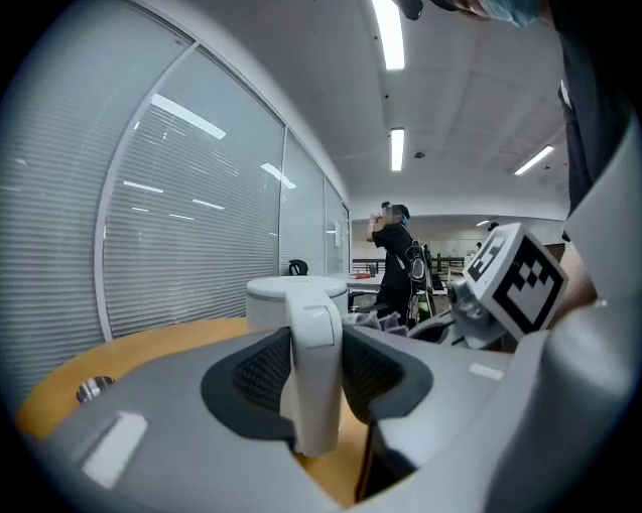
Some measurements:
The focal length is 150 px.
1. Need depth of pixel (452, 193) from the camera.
3.22 meters
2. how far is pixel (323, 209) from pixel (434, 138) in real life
2.66 meters
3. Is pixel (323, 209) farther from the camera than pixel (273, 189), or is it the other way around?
Pixel (323, 209)
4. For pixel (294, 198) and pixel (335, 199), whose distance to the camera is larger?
Pixel (335, 199)
